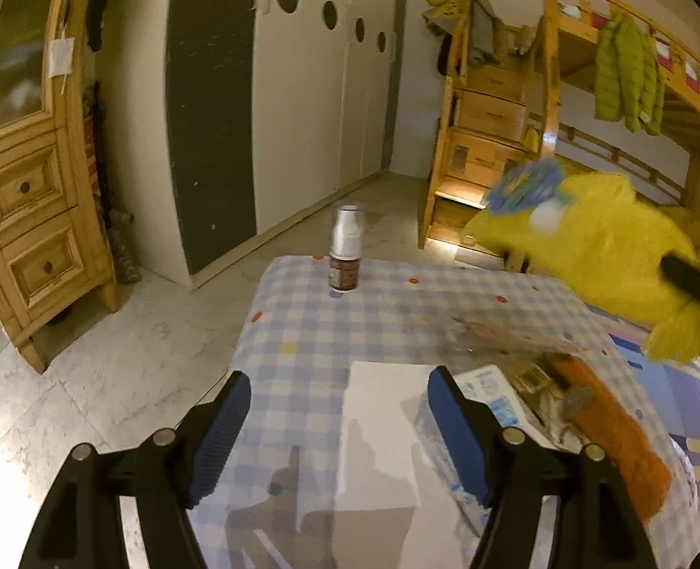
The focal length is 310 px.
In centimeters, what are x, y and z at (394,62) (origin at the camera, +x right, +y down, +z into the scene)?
(36.2, -175.3, 196.6)

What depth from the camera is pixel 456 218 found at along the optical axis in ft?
4.599

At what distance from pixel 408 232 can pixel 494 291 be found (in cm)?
123.8

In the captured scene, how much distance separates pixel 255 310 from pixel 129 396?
61.8 centimetres

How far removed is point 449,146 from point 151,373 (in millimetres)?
1616

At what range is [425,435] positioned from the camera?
7.74 inches

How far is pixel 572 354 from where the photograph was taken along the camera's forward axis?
27.5 centimetres

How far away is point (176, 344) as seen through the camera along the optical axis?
799mm

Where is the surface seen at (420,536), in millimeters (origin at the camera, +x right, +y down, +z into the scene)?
(43, 147, 134)

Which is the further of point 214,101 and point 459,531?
point 214,101

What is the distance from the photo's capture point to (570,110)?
5.692ft

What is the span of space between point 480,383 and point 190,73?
3.288ft

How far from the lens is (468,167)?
1449 mm

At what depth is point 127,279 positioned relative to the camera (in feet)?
3.264

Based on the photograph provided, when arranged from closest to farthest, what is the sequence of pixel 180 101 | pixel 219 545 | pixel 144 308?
1. pixel 219 545
2. pixel 180 101
3. pixel 144 308

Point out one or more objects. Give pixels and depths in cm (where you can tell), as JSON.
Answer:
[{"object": "blue tag", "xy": [522, 189]}, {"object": "clear wrapper", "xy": [500, 337]}, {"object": "table", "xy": [309, 332], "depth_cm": 28.2}, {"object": "orange cloth", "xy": [610, 442]}, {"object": "small bottle", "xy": [345, 249], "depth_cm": 31.3}, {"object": "white box", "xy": [380, 462], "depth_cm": 17.8}]

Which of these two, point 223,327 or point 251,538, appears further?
point 223,327

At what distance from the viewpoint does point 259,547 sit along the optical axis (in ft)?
0.399
